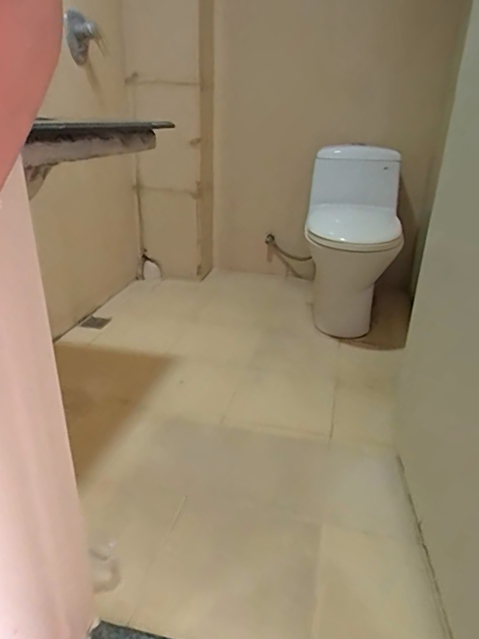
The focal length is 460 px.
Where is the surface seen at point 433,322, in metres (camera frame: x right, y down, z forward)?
(0.479, 0.008, 1.136)

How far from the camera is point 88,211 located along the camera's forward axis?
2.070m

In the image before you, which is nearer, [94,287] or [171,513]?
[171,513]

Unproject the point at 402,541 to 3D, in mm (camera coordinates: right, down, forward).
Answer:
(326, 445, 918)

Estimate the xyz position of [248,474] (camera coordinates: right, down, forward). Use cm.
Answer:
(2.3, 37.6, 111.6)

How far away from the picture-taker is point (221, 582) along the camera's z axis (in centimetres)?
82.7

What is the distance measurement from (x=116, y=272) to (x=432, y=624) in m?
1.858

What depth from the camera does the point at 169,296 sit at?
2.055 m

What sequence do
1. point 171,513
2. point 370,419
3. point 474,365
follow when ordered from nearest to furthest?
point 171,513
point 474,365
point 370,419

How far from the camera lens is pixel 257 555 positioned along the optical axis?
0.891m

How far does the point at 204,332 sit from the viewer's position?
1.868 m

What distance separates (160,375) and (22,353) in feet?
3.377

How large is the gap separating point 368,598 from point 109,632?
44.3 cm

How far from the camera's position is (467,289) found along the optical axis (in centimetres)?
96.0

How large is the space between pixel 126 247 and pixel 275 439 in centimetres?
137.1

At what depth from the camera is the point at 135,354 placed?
5.366ft

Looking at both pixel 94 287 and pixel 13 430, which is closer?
pixel 13 430

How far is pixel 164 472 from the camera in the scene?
1.128 metres

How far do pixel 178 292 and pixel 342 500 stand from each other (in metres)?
1.297

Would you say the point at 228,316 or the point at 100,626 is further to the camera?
the point at 228,316

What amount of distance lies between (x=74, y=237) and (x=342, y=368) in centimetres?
126.2

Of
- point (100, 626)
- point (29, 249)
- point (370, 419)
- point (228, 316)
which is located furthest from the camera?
point (228, 316)

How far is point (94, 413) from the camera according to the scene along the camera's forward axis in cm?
134.4
